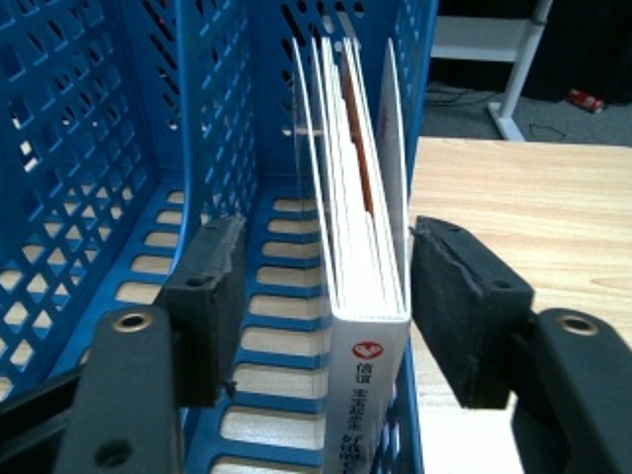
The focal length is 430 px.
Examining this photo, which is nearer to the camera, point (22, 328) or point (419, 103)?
point (419, 103)

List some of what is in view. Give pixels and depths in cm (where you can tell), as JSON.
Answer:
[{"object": "book", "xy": [364, 245]}, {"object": "rack", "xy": [202, 109], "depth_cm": 17.3}]

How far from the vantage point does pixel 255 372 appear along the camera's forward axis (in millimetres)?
222

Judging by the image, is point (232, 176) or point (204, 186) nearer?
point (204, 186)

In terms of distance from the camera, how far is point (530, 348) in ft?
0.239

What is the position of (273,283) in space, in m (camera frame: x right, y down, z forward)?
(-0.027, 0.029, 0.267)

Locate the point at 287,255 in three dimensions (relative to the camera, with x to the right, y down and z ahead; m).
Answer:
(-0.019, 0.012, 0.285)

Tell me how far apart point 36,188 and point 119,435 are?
0.603ft

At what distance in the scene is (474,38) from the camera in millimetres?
1603

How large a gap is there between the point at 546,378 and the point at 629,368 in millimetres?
10

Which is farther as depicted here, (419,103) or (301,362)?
(301,362)

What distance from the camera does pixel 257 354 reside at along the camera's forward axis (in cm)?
22.7

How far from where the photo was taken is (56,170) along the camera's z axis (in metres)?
0.205

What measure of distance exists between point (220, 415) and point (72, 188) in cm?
14.0

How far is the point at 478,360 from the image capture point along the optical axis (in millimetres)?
79

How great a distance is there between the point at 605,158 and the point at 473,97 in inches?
65.09

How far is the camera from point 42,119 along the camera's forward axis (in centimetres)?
19.1

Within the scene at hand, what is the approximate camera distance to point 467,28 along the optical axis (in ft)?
5.333
